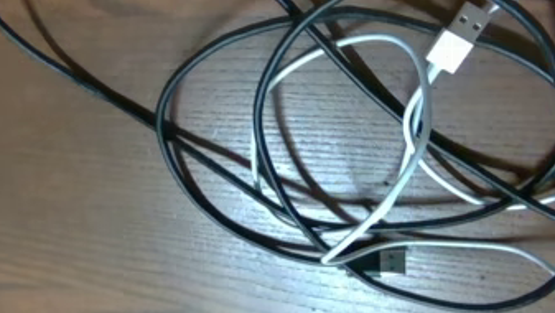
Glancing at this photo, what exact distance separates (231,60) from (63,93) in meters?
0.102

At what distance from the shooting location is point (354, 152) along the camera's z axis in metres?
0.268

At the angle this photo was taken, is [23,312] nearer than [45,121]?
No

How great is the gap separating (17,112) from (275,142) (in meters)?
0.156

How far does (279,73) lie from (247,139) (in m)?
0.039

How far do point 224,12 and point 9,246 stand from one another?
229mm

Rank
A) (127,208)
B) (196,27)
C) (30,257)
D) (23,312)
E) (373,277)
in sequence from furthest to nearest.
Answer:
1. (23,312)
2. (30,257)
3. (127,208)
4. (373,277)
5. (196,27)

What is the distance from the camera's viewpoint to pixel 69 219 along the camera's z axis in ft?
1.081

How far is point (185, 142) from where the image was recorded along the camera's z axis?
0.939ft

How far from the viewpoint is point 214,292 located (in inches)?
12.79

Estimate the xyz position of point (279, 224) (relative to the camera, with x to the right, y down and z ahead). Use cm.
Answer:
(0.0, 3.8, 29.4)

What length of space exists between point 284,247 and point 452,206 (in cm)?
9.1

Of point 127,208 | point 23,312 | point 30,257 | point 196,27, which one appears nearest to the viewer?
point 196,27

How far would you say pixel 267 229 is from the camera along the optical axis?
0.298m

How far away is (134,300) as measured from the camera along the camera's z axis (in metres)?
0.345

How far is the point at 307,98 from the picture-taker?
0.262m

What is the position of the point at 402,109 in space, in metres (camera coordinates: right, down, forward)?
(0.057, -0.021, 0.255)

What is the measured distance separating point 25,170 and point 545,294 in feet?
0.977

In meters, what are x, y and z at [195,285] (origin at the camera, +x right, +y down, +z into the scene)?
(-0.052, 0.081, 0.327)

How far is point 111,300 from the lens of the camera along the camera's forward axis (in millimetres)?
351

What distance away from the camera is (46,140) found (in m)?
0.307

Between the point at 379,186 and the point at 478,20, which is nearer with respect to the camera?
the point at 478,20

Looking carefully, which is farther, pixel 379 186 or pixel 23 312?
pixel 23 312
